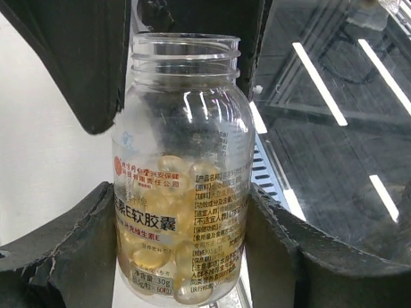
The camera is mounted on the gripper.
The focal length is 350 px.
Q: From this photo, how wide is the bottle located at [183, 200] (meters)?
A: 0.046
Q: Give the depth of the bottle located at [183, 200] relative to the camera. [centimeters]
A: 10.8
